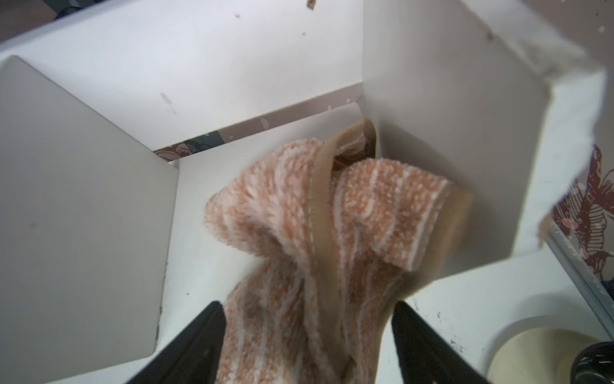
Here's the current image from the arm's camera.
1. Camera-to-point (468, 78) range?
61 mm.
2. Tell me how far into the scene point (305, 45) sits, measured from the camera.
124 mm, roughly.
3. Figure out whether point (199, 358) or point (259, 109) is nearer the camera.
That would be point (199, 358).
